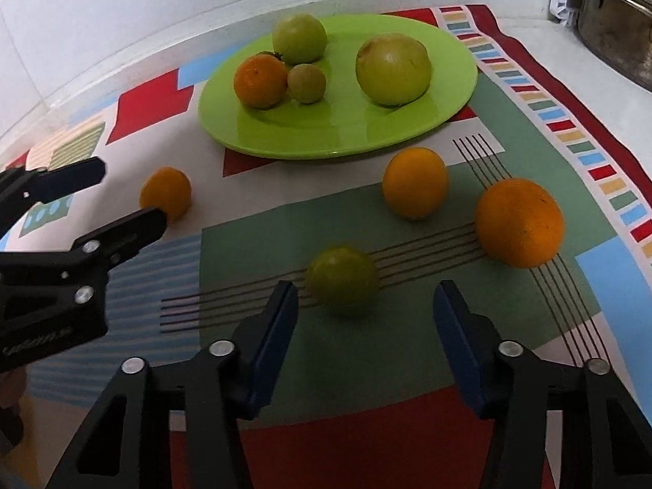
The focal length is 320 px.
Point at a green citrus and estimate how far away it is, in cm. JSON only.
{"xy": [343, 279], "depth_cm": 11.7}
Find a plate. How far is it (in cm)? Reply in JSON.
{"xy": [340, 136], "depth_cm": 18.1}
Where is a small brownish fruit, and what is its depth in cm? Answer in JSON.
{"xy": [305, 83], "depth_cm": 20.5}
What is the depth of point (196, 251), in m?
0.157
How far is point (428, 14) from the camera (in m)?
0.296
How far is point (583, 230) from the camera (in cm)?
14.4
